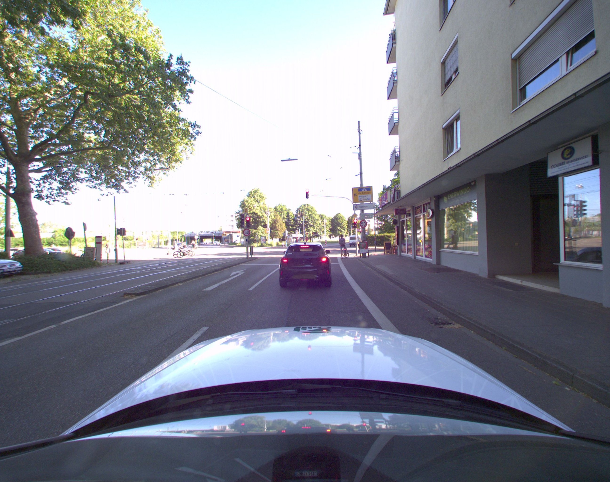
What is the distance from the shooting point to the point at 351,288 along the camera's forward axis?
7007 millimetres

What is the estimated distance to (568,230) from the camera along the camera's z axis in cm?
477

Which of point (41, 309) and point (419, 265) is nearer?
point (41, 309)

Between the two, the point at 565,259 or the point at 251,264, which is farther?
the point at 251,264

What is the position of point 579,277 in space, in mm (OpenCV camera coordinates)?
(5381, 752, 4554)

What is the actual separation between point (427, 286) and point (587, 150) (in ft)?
13.4

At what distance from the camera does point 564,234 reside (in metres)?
4.88

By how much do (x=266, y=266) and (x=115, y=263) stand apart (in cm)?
1502

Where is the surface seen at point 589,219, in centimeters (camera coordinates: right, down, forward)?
(538, -38, 439)

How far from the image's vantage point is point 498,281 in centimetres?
648

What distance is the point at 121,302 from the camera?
5727mm

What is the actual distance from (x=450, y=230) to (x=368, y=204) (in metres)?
7.54

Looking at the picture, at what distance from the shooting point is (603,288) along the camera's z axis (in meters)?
4.00

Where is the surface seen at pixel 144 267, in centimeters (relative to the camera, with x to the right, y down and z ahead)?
(-1046, 174, 1453)

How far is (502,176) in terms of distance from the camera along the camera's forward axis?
23.0 feet

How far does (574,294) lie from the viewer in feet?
15.3

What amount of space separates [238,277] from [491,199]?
938cm

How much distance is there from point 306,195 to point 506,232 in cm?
1562

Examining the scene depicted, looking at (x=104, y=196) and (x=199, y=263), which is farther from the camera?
(x=104, y=196)

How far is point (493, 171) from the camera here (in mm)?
6846

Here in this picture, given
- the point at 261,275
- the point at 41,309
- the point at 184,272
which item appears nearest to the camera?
the point at 41,309

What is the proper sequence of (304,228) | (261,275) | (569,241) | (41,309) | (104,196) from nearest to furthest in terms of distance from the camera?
(569,241) < (41,309) < (261,275) < (104,196) < (304,228)

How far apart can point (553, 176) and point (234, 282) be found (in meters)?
9.11
